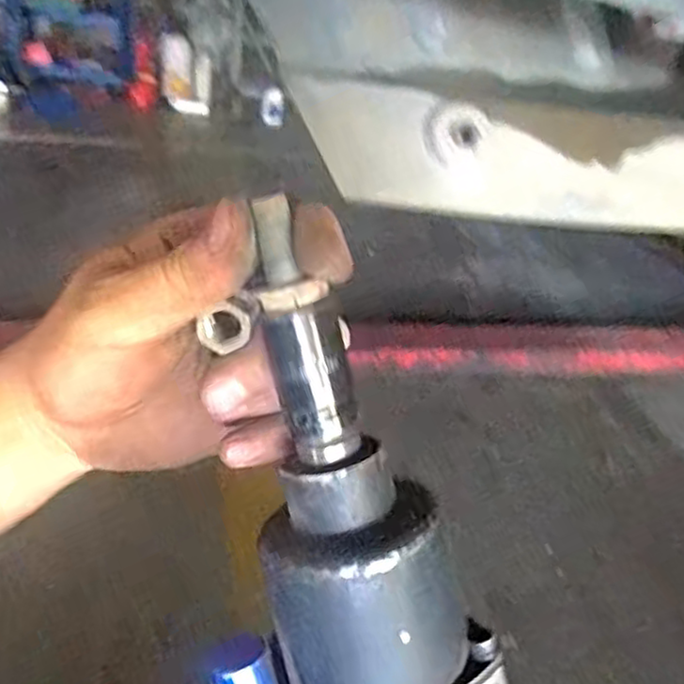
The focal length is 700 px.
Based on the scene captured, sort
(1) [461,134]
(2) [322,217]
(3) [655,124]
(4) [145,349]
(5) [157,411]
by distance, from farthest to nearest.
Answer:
(3) [655,124], (1) [461,134], (5) [157,411], (4) [145,349], (2) [322,217]

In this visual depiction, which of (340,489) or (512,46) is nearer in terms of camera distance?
(340,489)

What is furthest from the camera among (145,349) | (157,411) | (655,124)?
(655,124)

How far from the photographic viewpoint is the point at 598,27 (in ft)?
1.963

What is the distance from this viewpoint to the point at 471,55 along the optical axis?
560 millimetres

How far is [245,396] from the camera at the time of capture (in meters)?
0.231

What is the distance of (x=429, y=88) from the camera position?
53.7cm

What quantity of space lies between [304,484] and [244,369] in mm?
41

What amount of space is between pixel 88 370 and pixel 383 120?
368 mm

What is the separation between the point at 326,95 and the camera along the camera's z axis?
0.526 m

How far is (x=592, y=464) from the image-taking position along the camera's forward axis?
1454mm

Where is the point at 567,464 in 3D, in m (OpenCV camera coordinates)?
(0.464, 0.252, 1.445)

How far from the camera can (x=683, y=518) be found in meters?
1.335

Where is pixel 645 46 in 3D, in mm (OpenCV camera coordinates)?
(261, -254, 608)

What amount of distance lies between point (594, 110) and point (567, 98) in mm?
26

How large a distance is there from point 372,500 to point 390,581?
0.023m

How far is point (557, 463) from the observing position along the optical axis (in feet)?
4.765

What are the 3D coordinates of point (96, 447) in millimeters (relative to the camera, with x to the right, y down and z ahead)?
(-91, 39, 259)

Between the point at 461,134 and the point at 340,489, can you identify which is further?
the point at 461,134

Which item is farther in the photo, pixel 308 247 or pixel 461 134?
pixel 461 134

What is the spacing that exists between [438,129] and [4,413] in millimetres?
383

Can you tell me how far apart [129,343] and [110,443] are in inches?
2.30

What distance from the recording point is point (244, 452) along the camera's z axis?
0.763 ft
